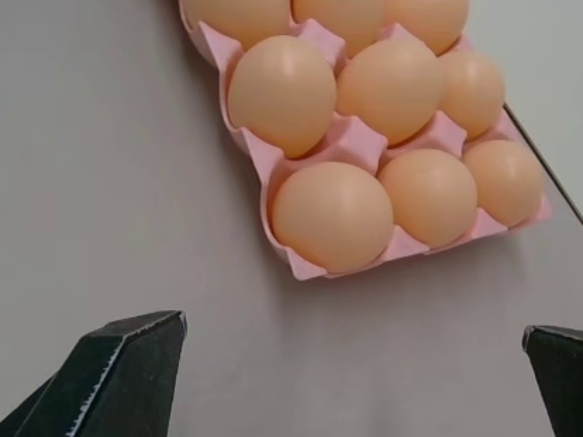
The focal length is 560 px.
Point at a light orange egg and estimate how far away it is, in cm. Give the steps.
Pixel: (506, 171)
Endpoints: (495, 141), (522, 220)
Size in the image = √((522 - 495)² + (220 - 141)²) = 83 px
Actual size ≈ 3.5 cm
Distance = focal length · actual size / size in the image = 560 · 3.5 / 83 = 23.6 cm
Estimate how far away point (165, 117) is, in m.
0.22
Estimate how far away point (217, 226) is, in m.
0.21
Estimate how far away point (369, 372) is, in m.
0.20
